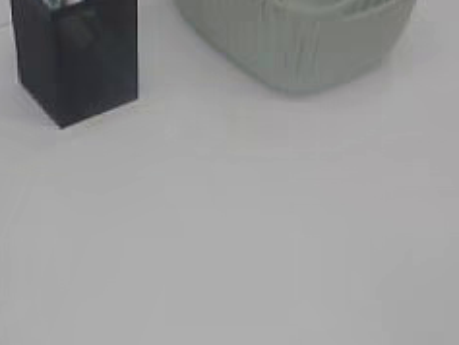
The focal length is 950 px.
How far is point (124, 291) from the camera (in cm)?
61.5
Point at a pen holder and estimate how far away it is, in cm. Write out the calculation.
Position in the image: (80, 47)
Edge pixels: (16, 41), (136, 27)
Size in the image = sqrt((136 - 16)^2 + (41 - 27)^2) = 121 px
True size: about 9.3 cm
Depth = focal length * true size / size in the image = 950 * 9.3 / 121 = 73.0 cm
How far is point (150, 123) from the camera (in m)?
0.737
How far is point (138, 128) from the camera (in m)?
0.731
